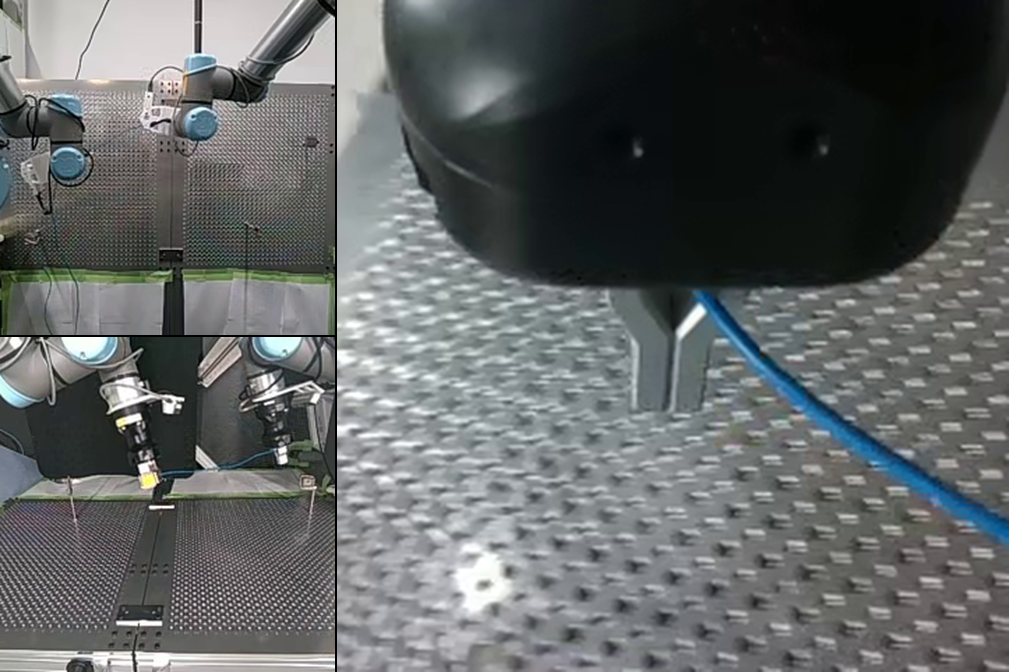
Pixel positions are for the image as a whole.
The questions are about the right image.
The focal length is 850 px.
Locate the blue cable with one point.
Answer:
(895, 468)

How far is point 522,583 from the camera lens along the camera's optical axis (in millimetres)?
410

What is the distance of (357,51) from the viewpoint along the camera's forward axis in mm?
619

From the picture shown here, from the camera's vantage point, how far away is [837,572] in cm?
40.3

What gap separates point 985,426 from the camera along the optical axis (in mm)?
433

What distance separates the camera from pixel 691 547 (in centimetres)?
41.3

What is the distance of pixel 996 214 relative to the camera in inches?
19.49

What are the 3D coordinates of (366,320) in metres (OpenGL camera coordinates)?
(-0.182, 0.009, -0.495)

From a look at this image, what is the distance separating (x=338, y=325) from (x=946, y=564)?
0.355 metres

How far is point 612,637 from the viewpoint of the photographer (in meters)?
0.395

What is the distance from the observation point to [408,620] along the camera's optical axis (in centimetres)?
40.6

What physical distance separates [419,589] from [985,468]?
0.282 m

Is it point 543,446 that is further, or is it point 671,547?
point 543,446

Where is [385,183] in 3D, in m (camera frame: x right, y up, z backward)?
(-0.187, 0.100, -0.547)

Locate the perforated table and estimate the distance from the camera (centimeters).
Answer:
[481, 577], 41.3 centimeters

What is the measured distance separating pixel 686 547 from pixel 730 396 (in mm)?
85

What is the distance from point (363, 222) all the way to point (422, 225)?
40 mm

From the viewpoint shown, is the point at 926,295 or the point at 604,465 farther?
the point at 926,295

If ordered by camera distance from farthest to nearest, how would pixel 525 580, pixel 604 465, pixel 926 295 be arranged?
pixel 926 295 → pixel 604 465 → pixel 525 580
